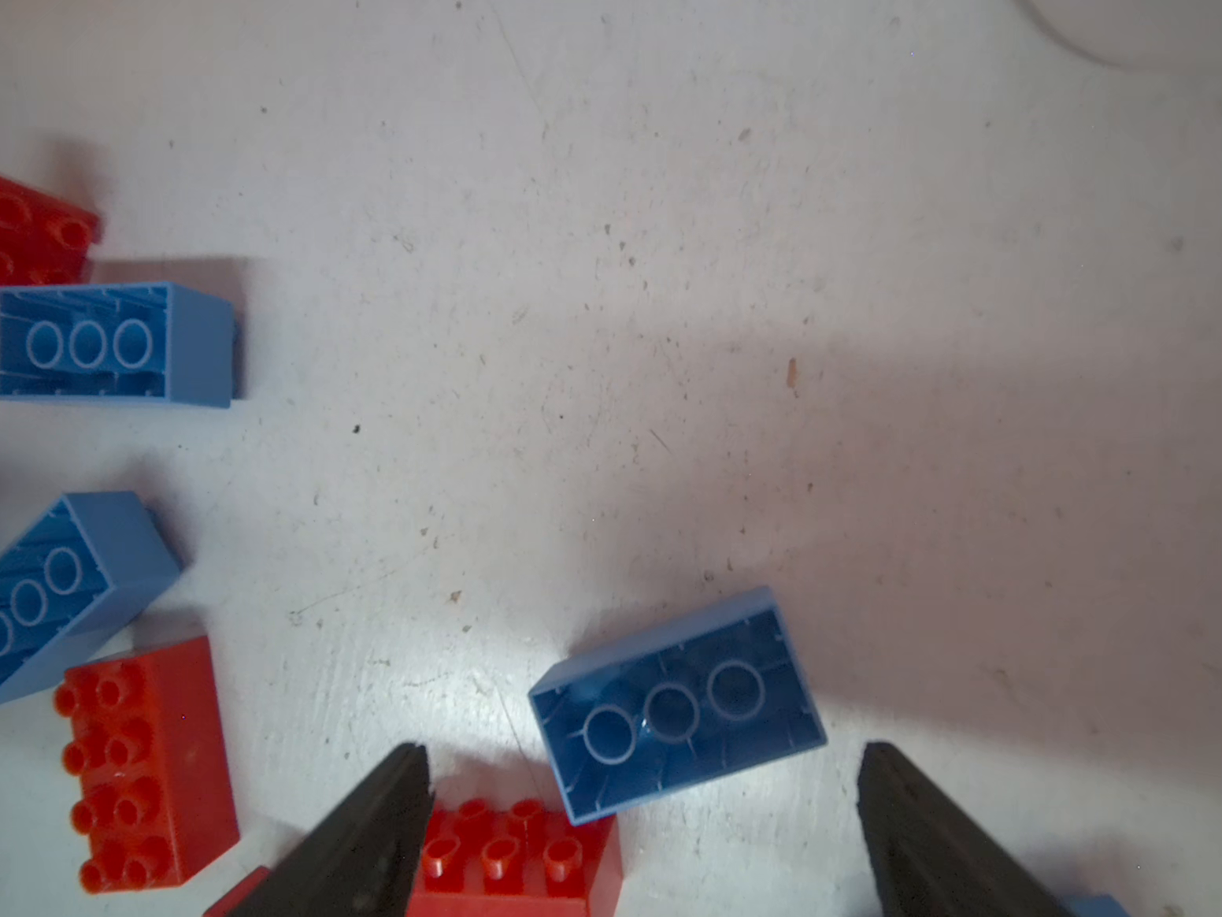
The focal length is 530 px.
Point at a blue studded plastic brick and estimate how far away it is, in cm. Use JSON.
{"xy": [685, 703], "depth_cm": 13.0}
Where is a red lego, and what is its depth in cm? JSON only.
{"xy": [155, 815], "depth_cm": 15.5}
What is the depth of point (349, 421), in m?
0.164
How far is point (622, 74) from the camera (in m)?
0.148
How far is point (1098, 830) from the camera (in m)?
0.128
